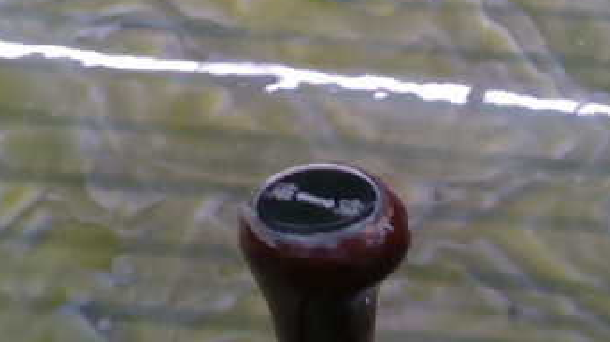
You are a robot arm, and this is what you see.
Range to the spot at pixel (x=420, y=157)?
0.499 meters

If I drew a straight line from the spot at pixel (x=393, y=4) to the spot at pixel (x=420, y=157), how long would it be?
0.121 meters

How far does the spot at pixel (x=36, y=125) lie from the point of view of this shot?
0.512 meters

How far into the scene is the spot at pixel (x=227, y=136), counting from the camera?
0.507 meters

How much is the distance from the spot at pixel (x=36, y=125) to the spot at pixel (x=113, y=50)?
0.070 meters

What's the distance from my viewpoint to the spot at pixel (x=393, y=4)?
0.554 meters

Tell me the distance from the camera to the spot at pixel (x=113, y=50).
0.537 meters

